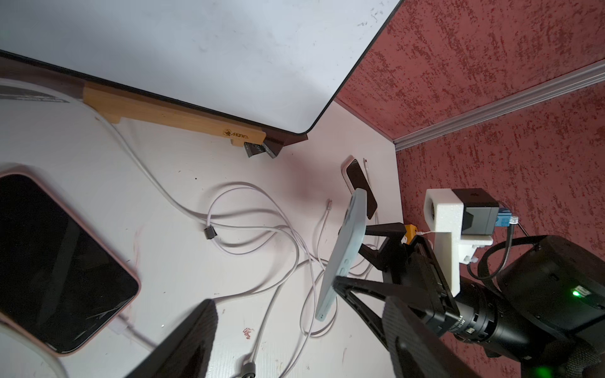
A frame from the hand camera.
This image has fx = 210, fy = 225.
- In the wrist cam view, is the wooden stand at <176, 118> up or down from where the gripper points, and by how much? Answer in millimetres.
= 45 up
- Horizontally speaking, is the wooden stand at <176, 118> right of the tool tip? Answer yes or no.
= No
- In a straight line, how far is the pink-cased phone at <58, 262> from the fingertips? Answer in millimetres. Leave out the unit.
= 241
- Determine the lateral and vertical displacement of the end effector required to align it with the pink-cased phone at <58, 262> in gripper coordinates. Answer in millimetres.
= 220 left, 56 down
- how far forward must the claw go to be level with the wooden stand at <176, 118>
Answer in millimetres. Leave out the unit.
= 185
